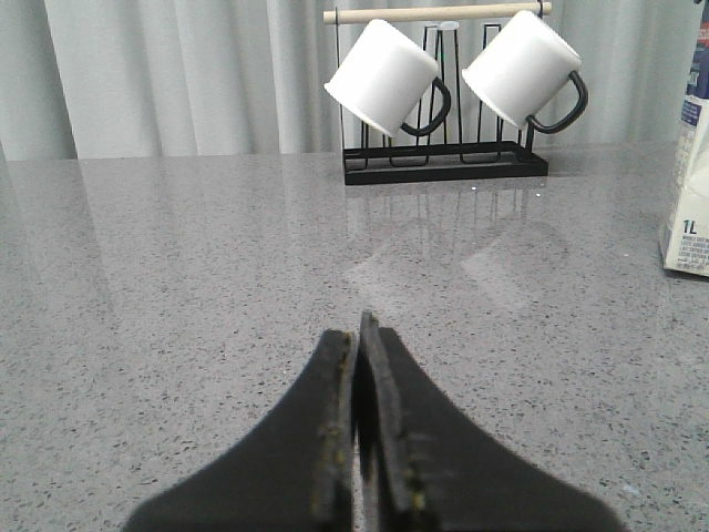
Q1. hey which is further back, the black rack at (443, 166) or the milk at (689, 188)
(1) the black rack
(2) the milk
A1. 1

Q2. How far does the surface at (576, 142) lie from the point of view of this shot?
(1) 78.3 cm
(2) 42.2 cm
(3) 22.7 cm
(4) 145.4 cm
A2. 1

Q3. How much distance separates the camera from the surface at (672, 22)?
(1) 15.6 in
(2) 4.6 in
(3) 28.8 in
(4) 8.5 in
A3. 3

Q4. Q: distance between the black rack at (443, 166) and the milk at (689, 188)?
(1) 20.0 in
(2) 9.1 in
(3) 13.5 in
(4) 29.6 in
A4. 3

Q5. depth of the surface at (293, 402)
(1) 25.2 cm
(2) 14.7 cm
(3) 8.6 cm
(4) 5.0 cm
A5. 3

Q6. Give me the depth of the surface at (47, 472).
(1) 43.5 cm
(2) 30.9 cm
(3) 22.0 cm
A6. 3

